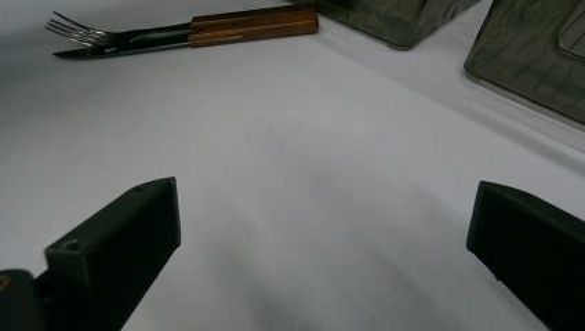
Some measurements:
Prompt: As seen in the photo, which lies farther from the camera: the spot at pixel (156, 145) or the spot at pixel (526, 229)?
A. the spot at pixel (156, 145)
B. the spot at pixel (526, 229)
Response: A

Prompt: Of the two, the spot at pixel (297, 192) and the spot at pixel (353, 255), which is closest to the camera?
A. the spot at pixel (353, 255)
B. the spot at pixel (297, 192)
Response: A

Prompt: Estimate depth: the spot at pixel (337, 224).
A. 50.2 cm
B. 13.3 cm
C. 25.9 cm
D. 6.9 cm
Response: B

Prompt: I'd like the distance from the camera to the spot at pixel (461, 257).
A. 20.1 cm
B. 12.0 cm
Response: B

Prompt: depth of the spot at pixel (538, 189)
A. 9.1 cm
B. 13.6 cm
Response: B

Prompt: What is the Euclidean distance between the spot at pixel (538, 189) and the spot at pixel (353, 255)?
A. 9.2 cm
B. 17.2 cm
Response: A

